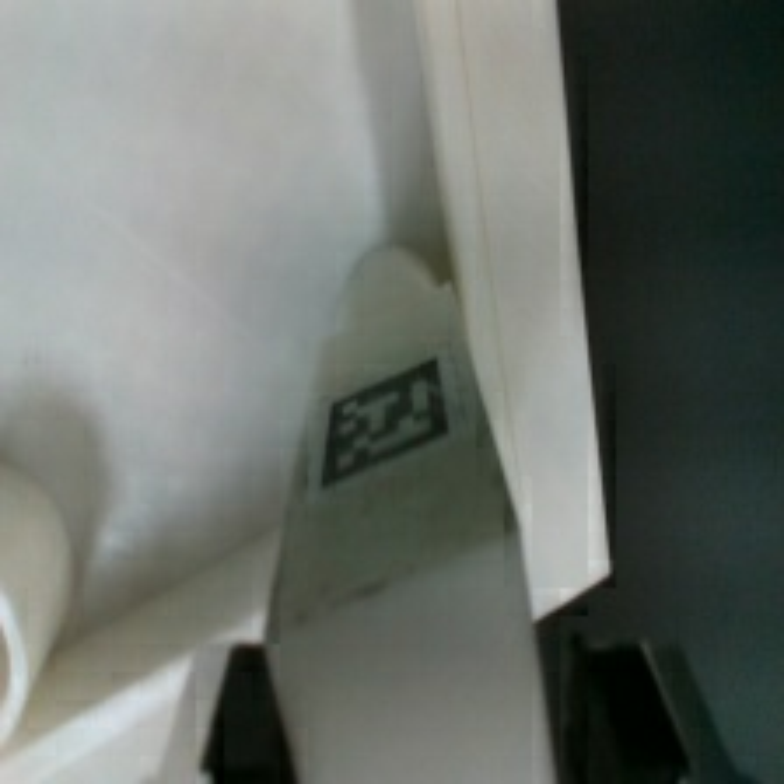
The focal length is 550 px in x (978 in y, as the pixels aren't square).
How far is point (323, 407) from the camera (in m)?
0.089
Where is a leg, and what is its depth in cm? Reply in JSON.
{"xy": [393, 491], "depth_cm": 6.9}
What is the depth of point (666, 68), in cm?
14.9
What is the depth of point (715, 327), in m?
0.164
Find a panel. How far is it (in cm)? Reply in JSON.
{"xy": [176, 246], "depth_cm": 14.5}
